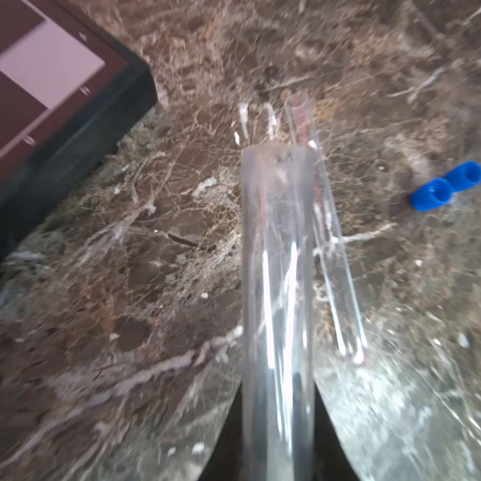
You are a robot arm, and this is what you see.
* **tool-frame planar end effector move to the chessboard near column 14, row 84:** left by 11.4 cm, then up by 8.9 cm
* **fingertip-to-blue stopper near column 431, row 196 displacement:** right by 9.6 cm, then up by 3.4 cm, then forward by 9.1 cm
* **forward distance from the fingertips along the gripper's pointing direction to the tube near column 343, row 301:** 6.1 cm
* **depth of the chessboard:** 12.0 cm
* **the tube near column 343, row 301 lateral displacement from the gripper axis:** right by 4.2 cm
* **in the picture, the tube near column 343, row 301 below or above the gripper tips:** above
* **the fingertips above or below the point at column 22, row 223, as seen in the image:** below
